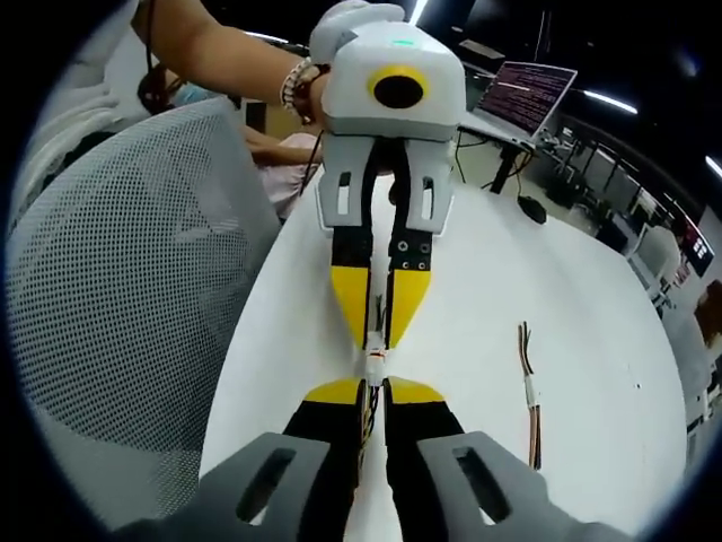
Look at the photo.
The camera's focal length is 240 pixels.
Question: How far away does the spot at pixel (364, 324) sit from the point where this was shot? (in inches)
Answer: ~5.3 in

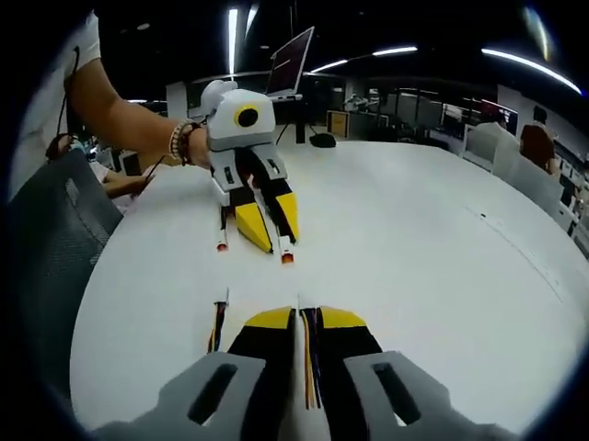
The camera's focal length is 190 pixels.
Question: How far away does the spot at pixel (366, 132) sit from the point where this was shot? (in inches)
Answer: ~166.9 in

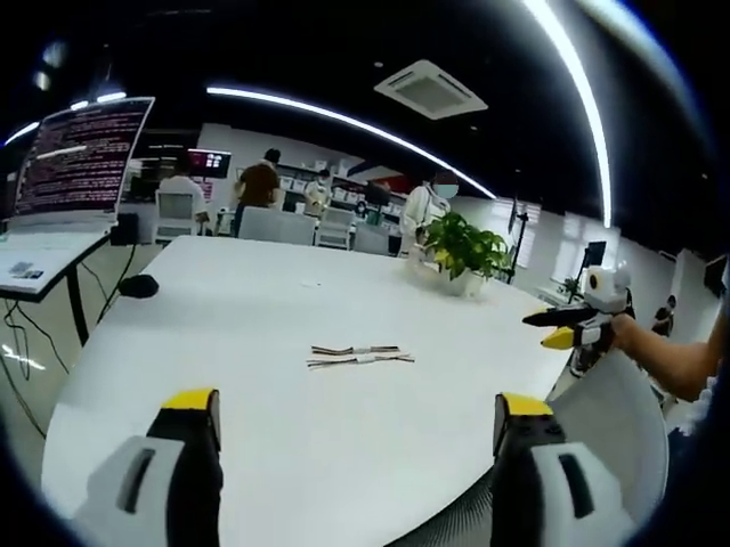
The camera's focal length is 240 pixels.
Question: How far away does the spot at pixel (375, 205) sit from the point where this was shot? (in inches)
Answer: ~180.8 in

